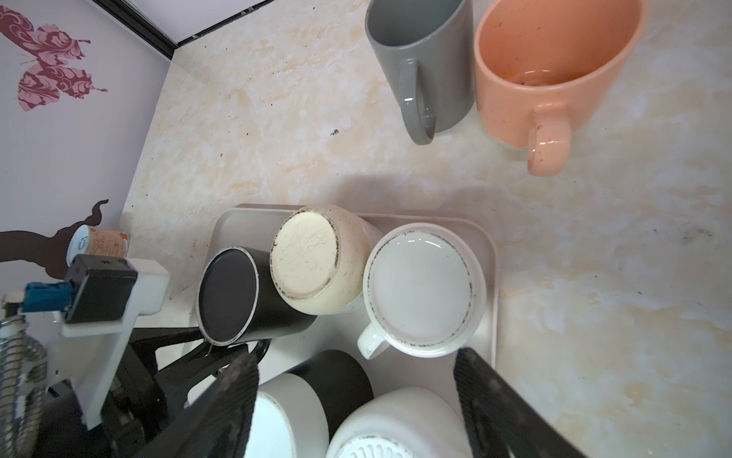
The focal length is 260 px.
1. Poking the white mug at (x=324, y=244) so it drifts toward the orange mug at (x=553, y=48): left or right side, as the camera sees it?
left
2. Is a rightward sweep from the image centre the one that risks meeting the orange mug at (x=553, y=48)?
yes
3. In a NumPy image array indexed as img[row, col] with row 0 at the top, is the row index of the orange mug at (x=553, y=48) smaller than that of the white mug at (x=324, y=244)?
yes
